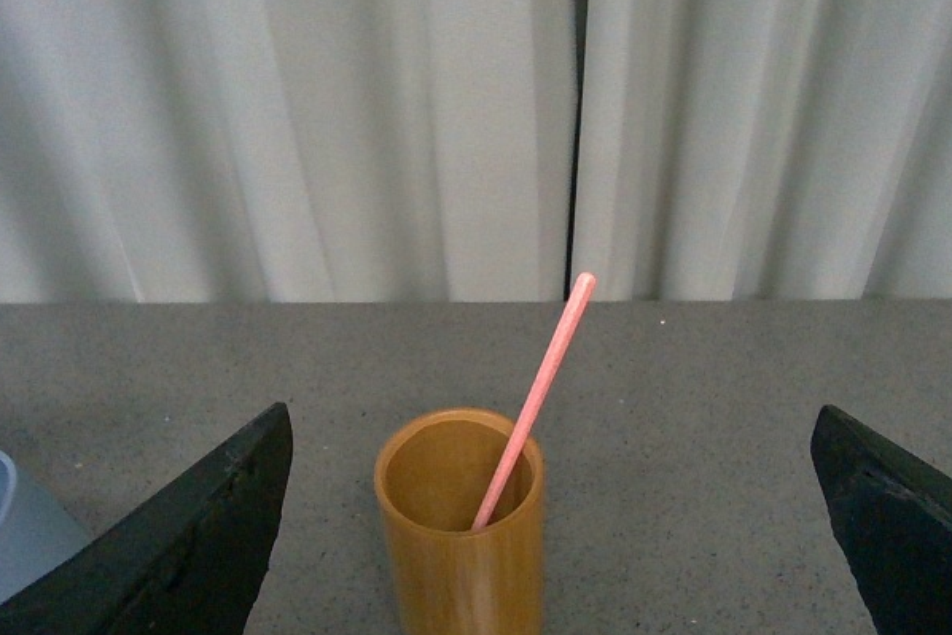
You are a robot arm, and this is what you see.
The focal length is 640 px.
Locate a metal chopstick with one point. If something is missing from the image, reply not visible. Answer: not visible
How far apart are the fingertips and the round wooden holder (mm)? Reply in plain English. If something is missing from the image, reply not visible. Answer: The gap from the gripper tips to the round wooden holder is around 215 mm.
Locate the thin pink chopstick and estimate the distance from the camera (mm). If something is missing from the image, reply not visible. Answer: <535, 392>, 307 mm
